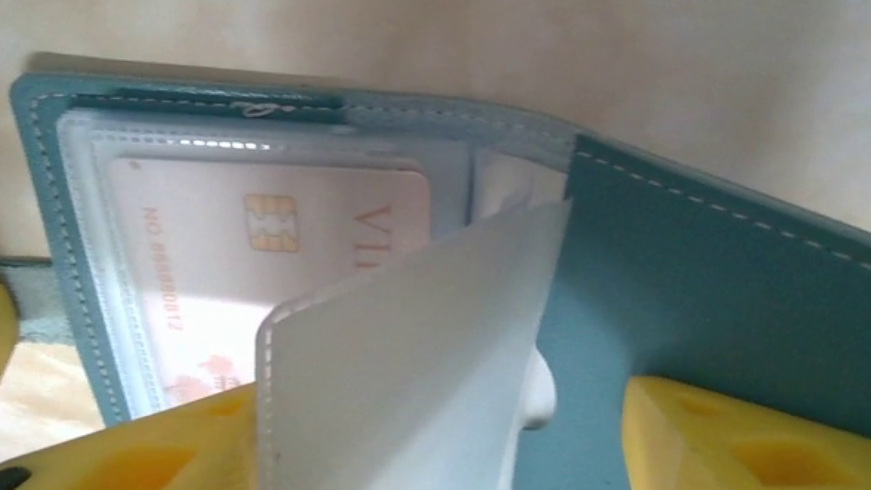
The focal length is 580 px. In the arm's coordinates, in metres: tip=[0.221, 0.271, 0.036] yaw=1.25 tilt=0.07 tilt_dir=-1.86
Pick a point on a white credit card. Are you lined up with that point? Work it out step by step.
White credit card: at (226, 239)
Where the gripper would land: (462, 405)
Offset right in the image ≈ -0.042 m
Offset up in the image ≈ 0.020 m
Image right, in the arm's axes = (cos(yaw), sin(yaw)) = (cos(1.25), sin(1.25)) = (0.315, 0.949)
Image up, in the arm's axes = (-sin(yaw), cos(yaw)) = (-0.949, 0.315)
Move = offset right × image right + offset up × image up = -0.042 × (0.315, 0.949) + 0.020 × (-0.949, 0.315) = (-0.032, -0.034) m
Target = tip + move = (0.221, 0.271) + (-0.032, -0.034) = (0.189, 0.237) m
Distance to move = √((-0.032)² + (-0.034)²) = 0.047 m
Lined up (within 0.02 m)? 0.047 ≥ 0.02, so no
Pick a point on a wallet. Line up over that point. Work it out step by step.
Wallet: at (689, 279)
Where the gripper would land: (462, 405)
Offset right in the image ≈ 0.032 m
Offset up in the image ≈ 0.024 m
Image right, in the arm's axes = (cos(yaw), sin(yaw)) = (cos(1.25), sin(1.25)) = (0.315, 0.949)
Image up, in the arm's axes = (-sin(yaw), cos(yaw)) = (-0.949, 0.315)
Move = offset right × image right + offset up × image up = 0.032 × (0.315, 0.949) + 0.024 × (-0.949, 0.315) = (-0.013, 0.038) m
Target = tip + move = (0.221, 0.271) + (-0.013, 0.038) = (0.208, 0.309) m
Distance to move = √((-0.013)² + 0.038²) = 0.040 m
Lined up already (within 0.02 m)? 0.040 ≥ 0.02, so no
